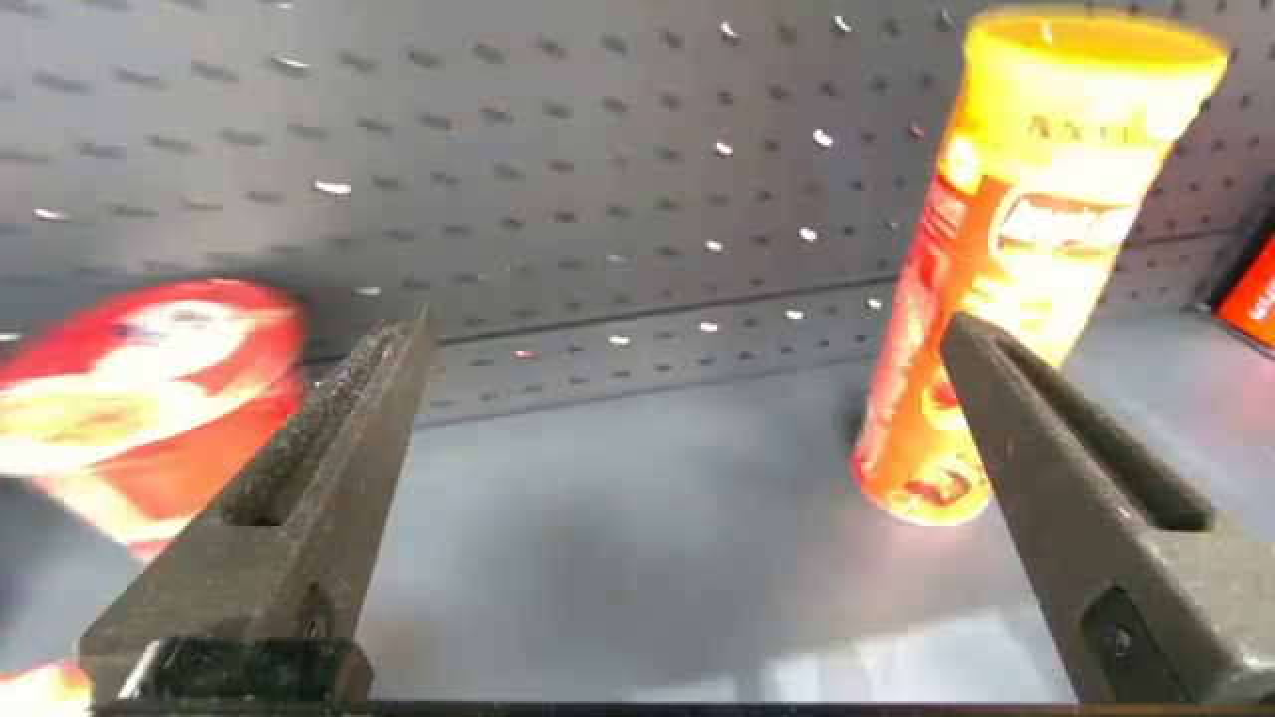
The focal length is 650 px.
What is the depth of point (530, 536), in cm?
30.2
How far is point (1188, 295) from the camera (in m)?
0.424
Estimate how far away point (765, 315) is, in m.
0.364
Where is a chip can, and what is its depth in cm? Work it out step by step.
Position in the image: (1017, 259)
Opposite edges: (925, 206), (1096, 300)
Apparent size = √((1096 − 925)² + (300 − 206)²) = 195 px
Physical size ≈ 6.9 cm
Depth = focal length × physical size ÷ apparent size = 650 × 6.9 ÷ 195 = 23.0 cm
